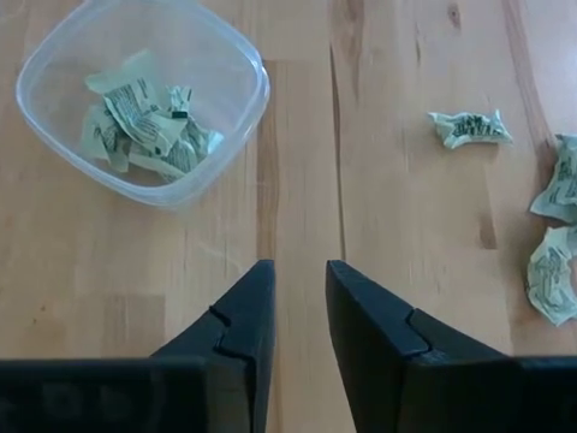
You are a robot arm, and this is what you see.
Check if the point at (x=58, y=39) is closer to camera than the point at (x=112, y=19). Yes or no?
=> yes
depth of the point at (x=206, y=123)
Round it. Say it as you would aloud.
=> twenty centimetres
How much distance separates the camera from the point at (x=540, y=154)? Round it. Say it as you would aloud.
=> twenty-three centimetres
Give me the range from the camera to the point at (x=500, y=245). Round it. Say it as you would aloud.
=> twenty-two centimetres
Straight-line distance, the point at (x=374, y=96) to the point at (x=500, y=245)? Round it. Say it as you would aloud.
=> eleven centimetres
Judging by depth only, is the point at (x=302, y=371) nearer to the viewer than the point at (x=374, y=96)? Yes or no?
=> yes
